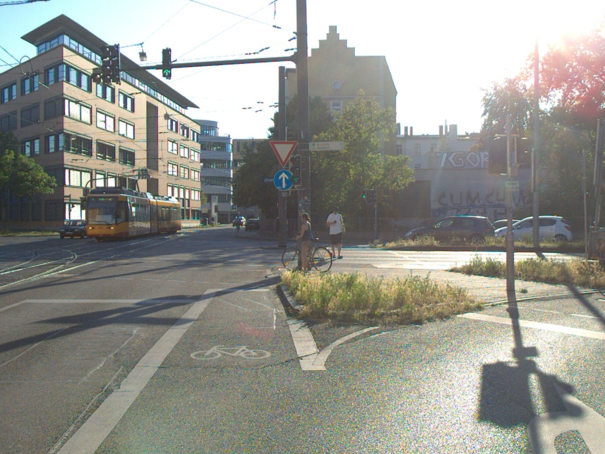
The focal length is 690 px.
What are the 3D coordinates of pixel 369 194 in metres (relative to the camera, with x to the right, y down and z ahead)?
(4.60, -2.10, 46.87)

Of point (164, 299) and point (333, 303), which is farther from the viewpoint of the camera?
point (164, 299)

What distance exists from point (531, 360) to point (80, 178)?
248 ft

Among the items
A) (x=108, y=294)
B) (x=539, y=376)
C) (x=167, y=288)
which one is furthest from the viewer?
(x=167, y=288)

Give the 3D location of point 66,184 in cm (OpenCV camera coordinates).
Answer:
(-2499, -432, 7362)

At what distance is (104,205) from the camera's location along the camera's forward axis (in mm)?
45289

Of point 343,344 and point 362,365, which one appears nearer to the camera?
point 362,365

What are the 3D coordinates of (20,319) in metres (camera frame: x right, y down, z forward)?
(-3.93, 1.23, 9.76)

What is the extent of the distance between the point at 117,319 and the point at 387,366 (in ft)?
15.0

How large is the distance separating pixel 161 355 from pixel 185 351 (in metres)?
0.27

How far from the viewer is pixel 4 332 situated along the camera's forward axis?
8766 millimetres

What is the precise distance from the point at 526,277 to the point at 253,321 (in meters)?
9.03

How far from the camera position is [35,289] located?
1399cm

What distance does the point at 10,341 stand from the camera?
8.03 metres

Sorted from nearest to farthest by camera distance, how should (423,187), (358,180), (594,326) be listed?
(594,326)
(358,180)
(423,187)

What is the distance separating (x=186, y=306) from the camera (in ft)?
37.3

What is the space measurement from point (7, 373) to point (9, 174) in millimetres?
62645

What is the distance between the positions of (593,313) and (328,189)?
1439 inches

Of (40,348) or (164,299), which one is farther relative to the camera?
(164,299)

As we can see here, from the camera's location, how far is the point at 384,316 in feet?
33.1

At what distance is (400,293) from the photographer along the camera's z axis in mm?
11339

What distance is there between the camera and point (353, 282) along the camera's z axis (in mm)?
12210

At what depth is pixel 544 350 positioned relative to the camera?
302 inches
